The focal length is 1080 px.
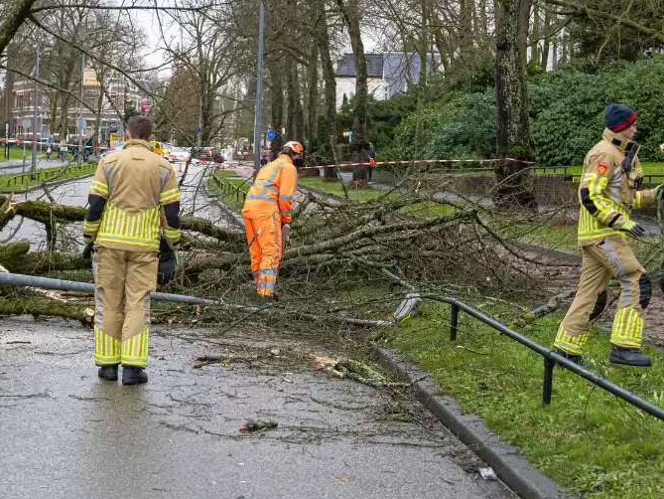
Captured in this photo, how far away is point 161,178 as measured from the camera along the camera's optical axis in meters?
7.61

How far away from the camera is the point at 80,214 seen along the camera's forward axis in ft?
37.9

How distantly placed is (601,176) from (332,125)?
34.5 m

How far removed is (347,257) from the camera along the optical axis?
10.8 meters

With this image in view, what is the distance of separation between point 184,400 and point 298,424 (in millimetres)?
898

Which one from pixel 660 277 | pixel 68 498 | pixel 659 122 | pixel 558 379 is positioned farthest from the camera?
pixel 659 122

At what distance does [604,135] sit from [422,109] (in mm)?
30709

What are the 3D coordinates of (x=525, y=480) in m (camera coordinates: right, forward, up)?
(0.93, 5.32, -1.11)

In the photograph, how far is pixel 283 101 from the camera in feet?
197

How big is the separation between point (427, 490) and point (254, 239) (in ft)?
18.5

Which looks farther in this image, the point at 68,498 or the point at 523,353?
the point at 523,353

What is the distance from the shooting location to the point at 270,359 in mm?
8388

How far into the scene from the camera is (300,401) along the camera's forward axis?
7.05 m

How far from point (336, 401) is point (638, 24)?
91.9 feet

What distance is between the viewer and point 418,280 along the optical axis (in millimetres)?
10740

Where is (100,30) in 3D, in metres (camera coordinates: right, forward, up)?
(-2.59, 12.00, 2.46)

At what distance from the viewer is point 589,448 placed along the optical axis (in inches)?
224

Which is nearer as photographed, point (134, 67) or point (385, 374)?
point (385, 374)

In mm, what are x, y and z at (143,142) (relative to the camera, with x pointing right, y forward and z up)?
(-1334, 7600, 755)

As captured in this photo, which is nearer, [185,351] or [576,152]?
[185,351]

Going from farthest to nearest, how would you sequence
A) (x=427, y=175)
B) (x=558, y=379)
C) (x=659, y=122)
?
(x=659, y=122), (x=427, y=175), (x=558, y=379)

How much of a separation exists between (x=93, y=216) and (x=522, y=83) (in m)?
15.3

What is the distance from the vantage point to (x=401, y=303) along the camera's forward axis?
381 inches
